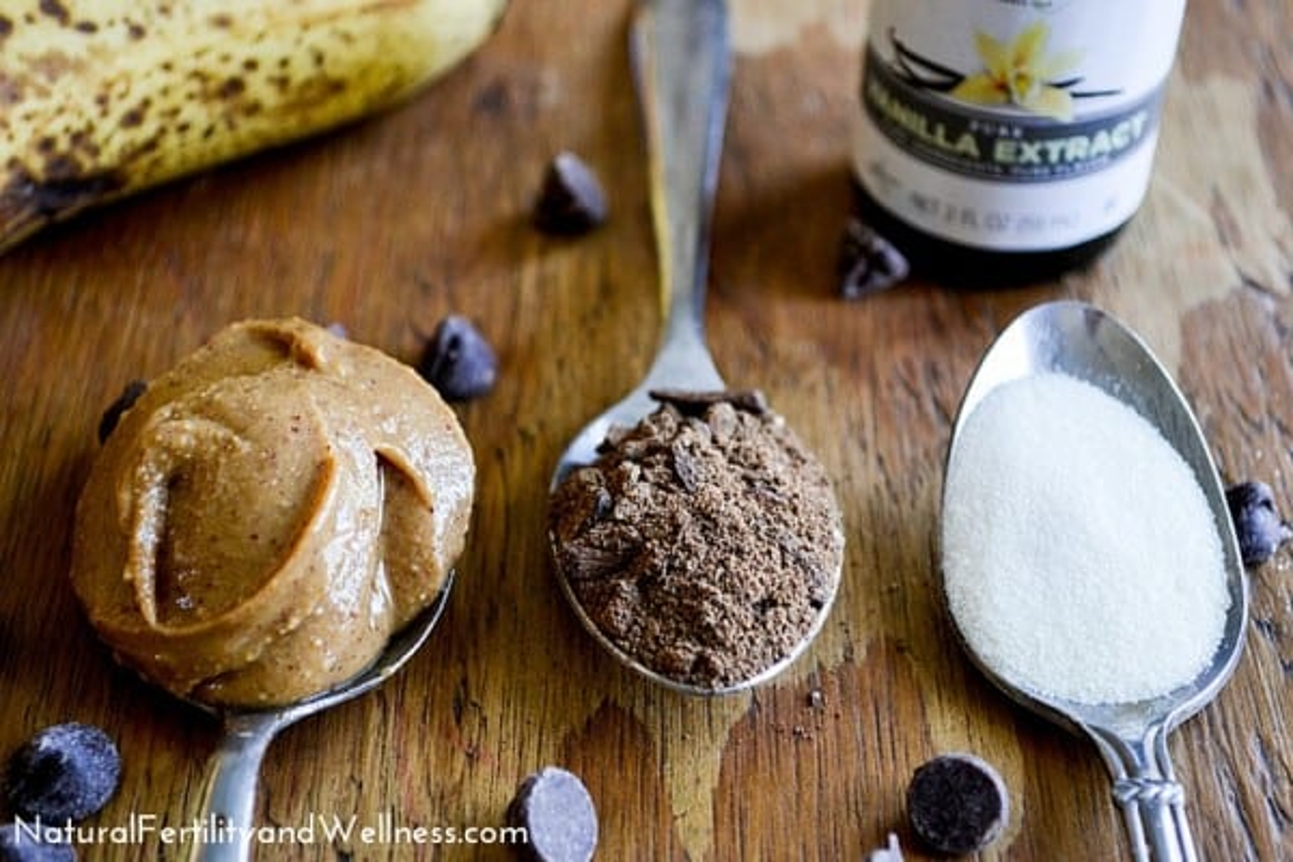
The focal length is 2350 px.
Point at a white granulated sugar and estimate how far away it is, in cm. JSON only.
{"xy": [1080, 546], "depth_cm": 31.8}
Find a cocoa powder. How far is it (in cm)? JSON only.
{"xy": [701, 537], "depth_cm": 30.9}
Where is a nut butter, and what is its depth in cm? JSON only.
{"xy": [270, 513], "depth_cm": 29.9}
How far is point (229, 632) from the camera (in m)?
0.294
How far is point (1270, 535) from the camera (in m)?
0.328
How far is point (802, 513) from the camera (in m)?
0.317
